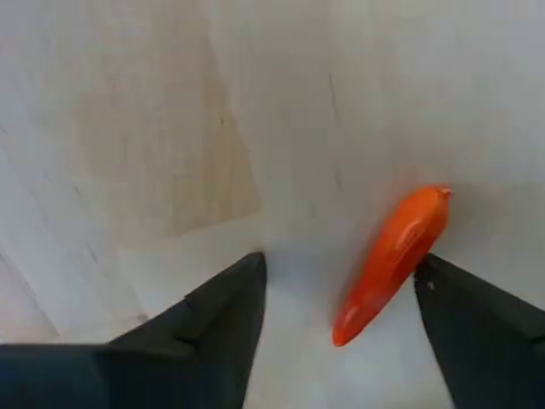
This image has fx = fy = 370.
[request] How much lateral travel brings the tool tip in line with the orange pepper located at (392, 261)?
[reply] 12 millimetres right
